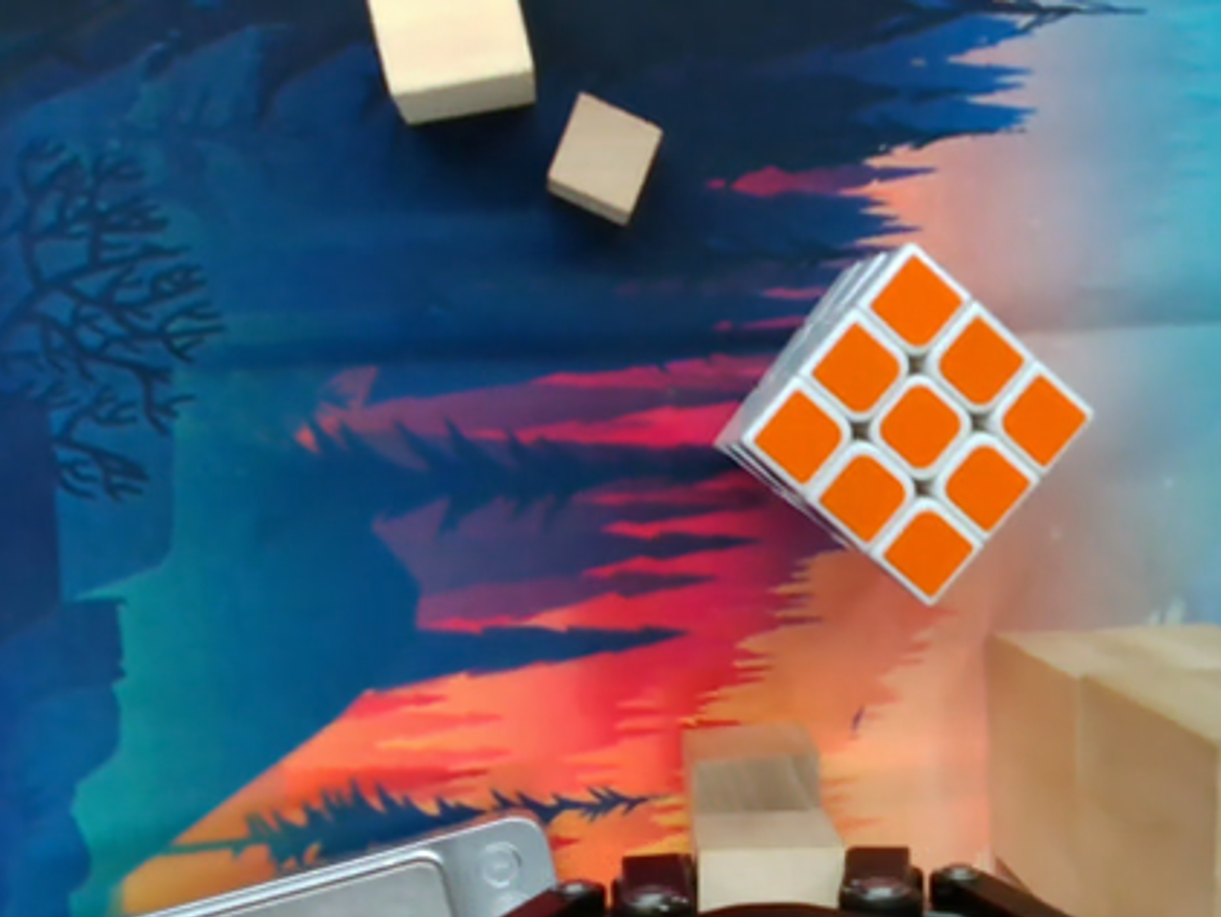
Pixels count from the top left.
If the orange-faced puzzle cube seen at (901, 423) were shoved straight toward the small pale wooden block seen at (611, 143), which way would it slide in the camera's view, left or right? left
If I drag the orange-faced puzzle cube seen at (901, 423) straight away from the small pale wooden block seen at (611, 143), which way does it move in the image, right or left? right
